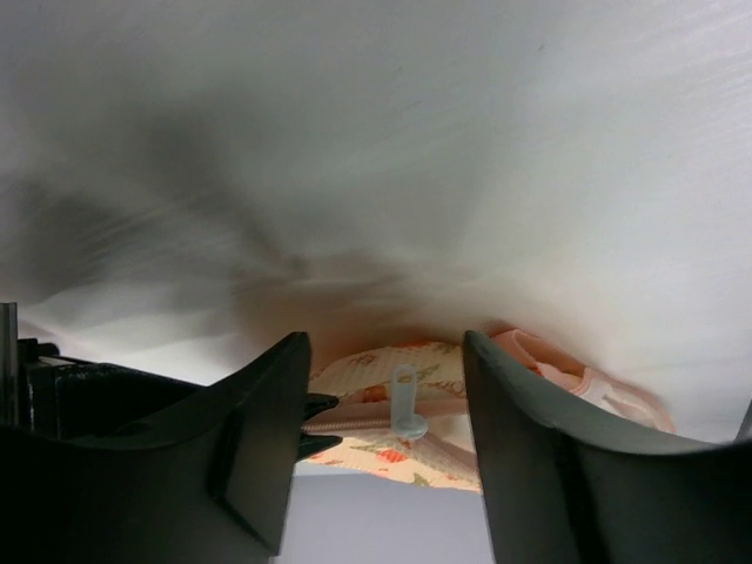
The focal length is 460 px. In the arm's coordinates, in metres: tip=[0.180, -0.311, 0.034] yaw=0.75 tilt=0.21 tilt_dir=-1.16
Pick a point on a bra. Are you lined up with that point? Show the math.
Bra: at (582, 382)
Going straight down, the gripper lands at: (390, 273)
Offset right in the picture ≈ 0.092 m
Offset up in the picture ≈ -0.073 m
Picture right, in the arm's axes = (cos(yaw), sin(yaw)) = (cos(0.75), sin(0.75)) = (0.732, 0.682)
Picture up, in the arm's axes = (-sin(yaw), cos(yaw)) = (-0.682, 0.732)
Move = offset right × picture right + offset up × picture up = 0.092 × (0.732, 0.682) + (-0.073) × (-0.682, 0.732) = (0.117, 0.009) m
Goal = tip + move = (0.180, -0.311) + (0.117, 0.009) = (0.297, -0.302) m
Distance to move = √(0.117² + 0.009²) = 0.117 m
Lined up (within 0.02 m)? 0.117 ≥ 0.02, so no
